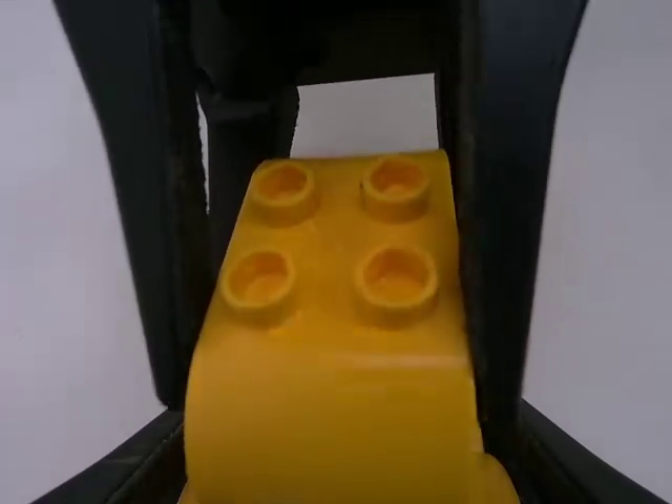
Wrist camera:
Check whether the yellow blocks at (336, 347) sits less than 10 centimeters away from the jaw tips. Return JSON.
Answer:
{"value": true}
